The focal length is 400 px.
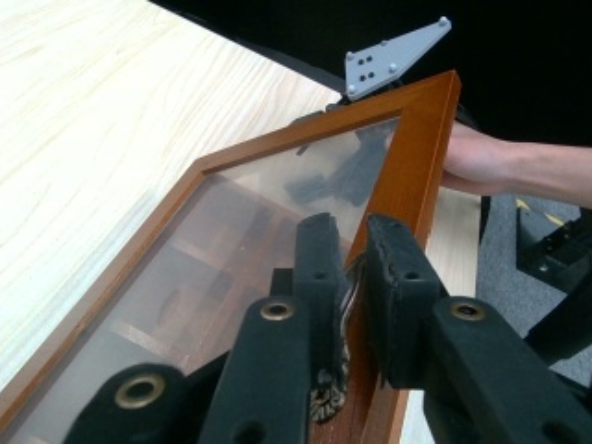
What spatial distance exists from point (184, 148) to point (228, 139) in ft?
0.150

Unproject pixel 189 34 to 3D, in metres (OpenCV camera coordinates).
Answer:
(-0.128, -0.226, 0.487)

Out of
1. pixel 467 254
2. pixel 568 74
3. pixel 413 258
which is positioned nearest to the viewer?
pixel 413 258

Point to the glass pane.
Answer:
[224,241]

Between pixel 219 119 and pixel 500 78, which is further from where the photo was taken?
pixel 500 78

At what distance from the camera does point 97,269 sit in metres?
0.302

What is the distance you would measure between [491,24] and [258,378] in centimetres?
59.4

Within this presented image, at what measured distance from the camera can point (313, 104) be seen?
478mm

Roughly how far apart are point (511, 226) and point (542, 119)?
1.155 meters

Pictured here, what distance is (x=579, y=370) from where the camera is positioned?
1231 millimetres

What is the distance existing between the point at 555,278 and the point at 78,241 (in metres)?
1.605

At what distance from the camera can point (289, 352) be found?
0.062 meters

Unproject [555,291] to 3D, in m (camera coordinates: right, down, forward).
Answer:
(0.957, 0.255, 1.432)

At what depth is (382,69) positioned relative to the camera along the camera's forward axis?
0.306 metres

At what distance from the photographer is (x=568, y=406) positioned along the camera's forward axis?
2.00 inches

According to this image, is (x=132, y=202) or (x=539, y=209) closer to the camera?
(x=132, y=202)

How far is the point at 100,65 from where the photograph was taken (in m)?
0.417

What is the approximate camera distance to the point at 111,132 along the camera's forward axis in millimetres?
374
